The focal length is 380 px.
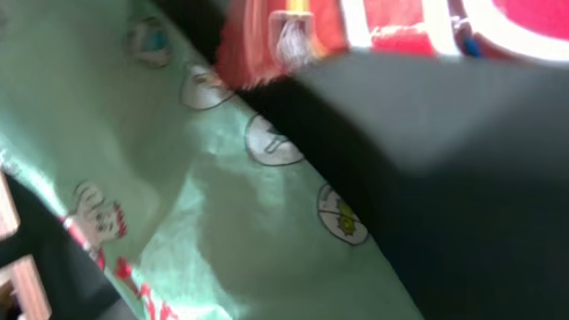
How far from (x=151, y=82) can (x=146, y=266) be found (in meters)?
0.032

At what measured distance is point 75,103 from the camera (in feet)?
0.190

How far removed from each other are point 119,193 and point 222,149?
0.74 inches

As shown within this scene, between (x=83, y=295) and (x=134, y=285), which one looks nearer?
(x=134, y=285)

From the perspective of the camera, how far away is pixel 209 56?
74mm

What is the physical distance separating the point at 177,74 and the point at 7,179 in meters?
0.077

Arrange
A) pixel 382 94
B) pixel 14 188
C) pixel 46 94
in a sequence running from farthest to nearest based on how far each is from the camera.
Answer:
pixel 14 188
pixel 382 94
pixel 46 94

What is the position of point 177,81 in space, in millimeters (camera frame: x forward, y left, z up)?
(67, 19, 14)

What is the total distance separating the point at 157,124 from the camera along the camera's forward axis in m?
0.064

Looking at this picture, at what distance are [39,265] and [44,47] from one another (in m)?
0.086

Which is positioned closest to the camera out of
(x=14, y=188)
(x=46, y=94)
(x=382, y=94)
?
(x=46, y=94)

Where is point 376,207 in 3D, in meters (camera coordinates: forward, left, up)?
(0.086, -0.020, -0.011)

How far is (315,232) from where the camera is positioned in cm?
6.1

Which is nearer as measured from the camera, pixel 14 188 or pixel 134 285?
pixel 134 285

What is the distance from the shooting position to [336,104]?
8.2 cm

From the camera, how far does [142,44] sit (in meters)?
0.065

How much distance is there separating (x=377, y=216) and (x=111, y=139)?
0.058 m

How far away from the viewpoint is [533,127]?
0.071 m

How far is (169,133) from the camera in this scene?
0.210 feet

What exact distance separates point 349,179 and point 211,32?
43mm

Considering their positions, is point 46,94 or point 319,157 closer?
point 46,94

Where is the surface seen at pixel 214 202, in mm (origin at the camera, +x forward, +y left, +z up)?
(61, 12, -7)

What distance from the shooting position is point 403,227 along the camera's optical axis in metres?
0.085
